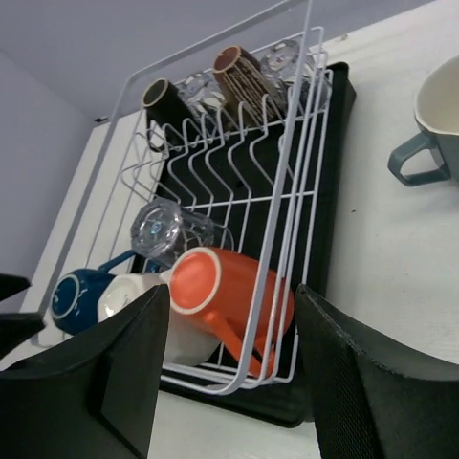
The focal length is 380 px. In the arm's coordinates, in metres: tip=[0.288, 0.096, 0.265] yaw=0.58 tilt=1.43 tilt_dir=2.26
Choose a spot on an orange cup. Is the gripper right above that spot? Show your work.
Orange cup: at (227, 287)
Where the gripper would land: (403, 373)
Error right in the picture ≈ -0.082 m
Error up in the picture ≈ 0.051 m
Picture right, in the arm's axes = (cos(yaw), sin(yaw)) = (cos(0.58), sin(0.58)) = (0.836, 0.548)
Picture up, in the arm's axes = (-sin(yaw), cos(yaw)) = (-0.548, 0.836)
Move = error right · picture right + error up · picture up = -0.082 · (0.836, 0.548) + 0.051 · (-0.548, 0.836) = (-0.097, -0.002) m
Target = tip + move = (0.288, 0.096) + (-0.097, -0.002) = (0.191, 0.094) m
Distance to move = √((-0.097)² + (-0.002)²) = 0.097 m
Lined up (within 0.02 m)? 0.097 ≥ 0.02, so no
